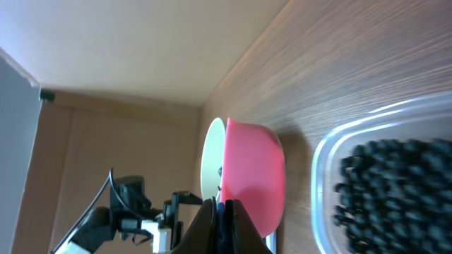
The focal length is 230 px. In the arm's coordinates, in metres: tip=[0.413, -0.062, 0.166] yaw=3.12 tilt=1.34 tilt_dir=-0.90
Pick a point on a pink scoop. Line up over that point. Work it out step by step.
Pink scoop: pixel (253, 176)
Spot straight below the gripper: (440, 218)
Error right in the image ≈ -0.012 m
Error up in the image ≈ 0.018 m
Image right, in the arm's axes = (cos(yaw), sin(yaw)) = (cos(3.12), sin(3.12)) = (-1.000, 0.022)
Image up, in the arm's axes = (-sin(yaw), cos(yaw)) = (-0.022, -1.000)
Move = error right × image right + error up × image up = -0.012 × (-1.000, 0.022) + 0.018 × (-0.022, -1.000) = (0.012, -0.018) m
Goal = tip + move = (0.413, -0.062) + (0.012, -0.018) = (0.425, -0.080) m
Length of the move = √(0.012² + (-0.018)²) = 0.022 m
Lined up before moving (within 0.02 m)? 0.022 ≥ 0.02, so no
